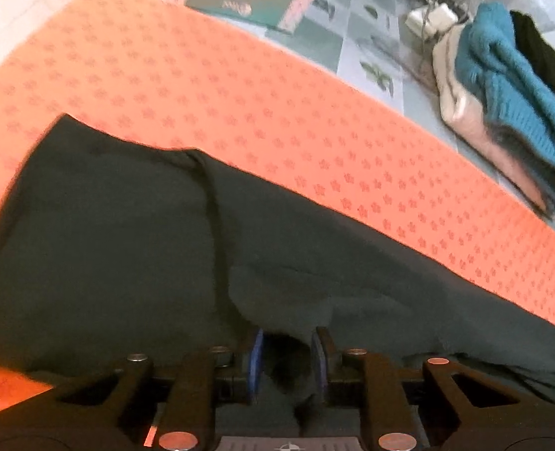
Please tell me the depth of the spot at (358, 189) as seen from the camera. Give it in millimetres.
338
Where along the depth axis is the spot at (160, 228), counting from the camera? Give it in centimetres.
23.3
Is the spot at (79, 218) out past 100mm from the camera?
yes
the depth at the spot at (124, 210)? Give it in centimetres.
22.7
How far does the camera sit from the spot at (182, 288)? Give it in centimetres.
22.2
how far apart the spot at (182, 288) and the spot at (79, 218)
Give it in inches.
3.1
